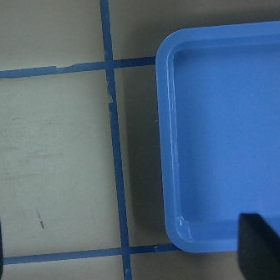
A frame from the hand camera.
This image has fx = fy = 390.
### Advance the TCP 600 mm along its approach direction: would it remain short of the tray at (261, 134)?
no

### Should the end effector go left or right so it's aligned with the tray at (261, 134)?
right

